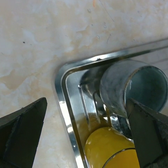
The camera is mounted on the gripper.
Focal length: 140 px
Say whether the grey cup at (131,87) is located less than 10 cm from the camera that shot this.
No
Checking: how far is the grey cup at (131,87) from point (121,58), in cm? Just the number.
6.1
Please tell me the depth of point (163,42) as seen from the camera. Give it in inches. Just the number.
11.2
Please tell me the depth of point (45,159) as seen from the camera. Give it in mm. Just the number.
253
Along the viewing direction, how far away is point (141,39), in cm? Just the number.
27.7
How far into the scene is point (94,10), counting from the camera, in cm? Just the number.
24.3
